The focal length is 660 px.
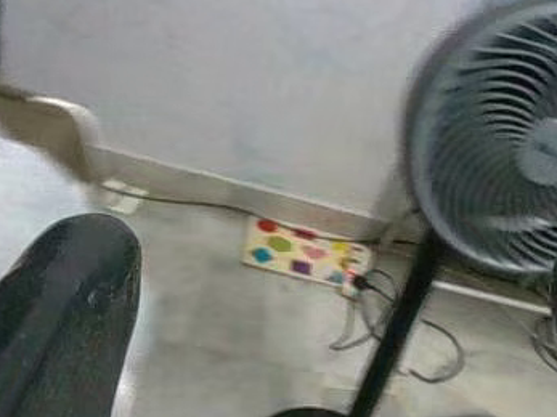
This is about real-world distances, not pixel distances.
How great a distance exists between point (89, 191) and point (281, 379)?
830 millimetres

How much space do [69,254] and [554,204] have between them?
576mm

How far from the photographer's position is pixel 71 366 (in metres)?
0.072

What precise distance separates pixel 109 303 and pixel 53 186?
212mm

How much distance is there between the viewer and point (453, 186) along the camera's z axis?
588 millimetres

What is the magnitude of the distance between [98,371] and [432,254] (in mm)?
676

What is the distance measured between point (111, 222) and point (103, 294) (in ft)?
0.059

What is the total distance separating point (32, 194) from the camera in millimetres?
260

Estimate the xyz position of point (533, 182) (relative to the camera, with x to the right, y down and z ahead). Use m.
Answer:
(0.230, -0.023, 0.579)

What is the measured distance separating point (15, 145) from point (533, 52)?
433mm

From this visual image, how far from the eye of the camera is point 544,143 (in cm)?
56.1

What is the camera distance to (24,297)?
7.2 centimetres

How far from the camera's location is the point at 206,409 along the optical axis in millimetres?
1026

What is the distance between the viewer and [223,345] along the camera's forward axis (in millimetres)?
1146

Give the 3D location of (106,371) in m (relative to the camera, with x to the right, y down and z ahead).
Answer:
(-0.023, 0.022, 0.087)

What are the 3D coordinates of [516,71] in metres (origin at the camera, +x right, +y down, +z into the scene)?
(0.202, -0.117, 0.549)

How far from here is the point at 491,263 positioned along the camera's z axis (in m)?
0.611

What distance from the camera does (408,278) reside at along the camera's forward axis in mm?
766
